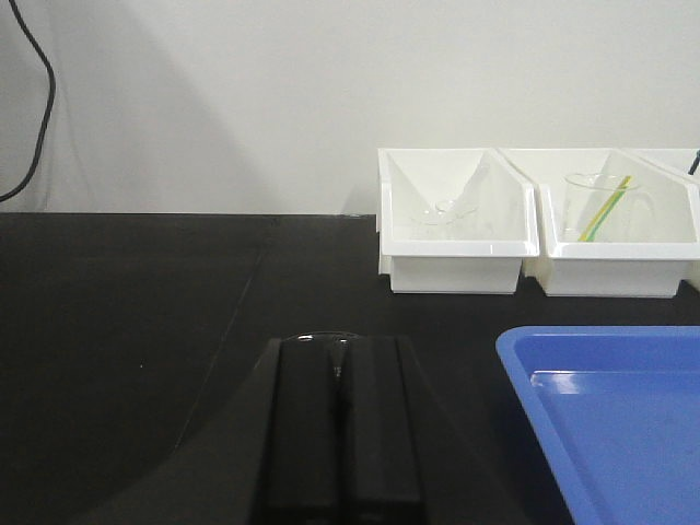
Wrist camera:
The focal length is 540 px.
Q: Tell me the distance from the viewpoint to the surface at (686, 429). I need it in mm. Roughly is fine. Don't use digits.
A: three hundred seventy-two millimetres
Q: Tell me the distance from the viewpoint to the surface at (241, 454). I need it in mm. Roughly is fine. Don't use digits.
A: seventy-five millimetres
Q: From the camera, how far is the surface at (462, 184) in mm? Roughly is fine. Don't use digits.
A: seven hundred twenty-seven millimetres
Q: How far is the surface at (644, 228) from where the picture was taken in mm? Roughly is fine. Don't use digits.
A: five hundred eighty-two millimetres
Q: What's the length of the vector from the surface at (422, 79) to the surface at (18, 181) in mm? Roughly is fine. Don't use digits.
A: six hundred twenty millimetres
